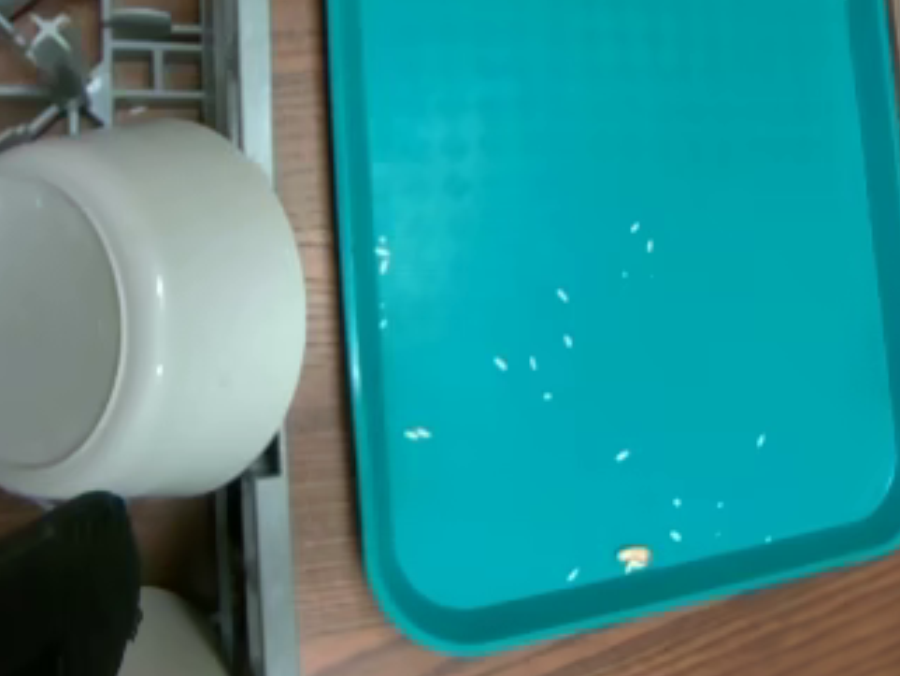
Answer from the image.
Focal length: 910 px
Tool tip moves 19 centimeters along its heading. Still short of the bowl @ <113, 346> afterwards?
1. No
2. Yes
1.
In this wrist-cam shot, is the bowl @ <113, 346> on the left or the right side of the fingers?
1. right
2. left
2.
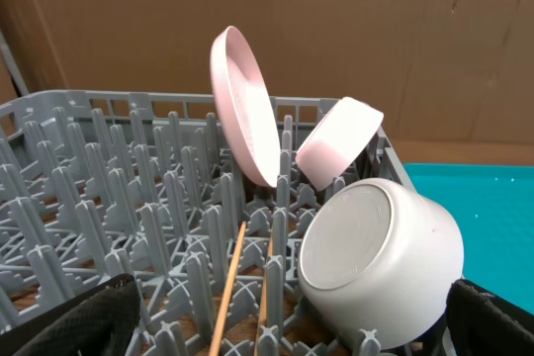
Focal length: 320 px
Tool tip moves 13 centimeters along its heading. Still short of the dish rack @ <76, 148> afterwards?
1. Yes
2. No
1.
In this wrist-cam shot, is the dish rack @ <76, 148> on the left or the right side of the fingers?
1. left
2. right
1.
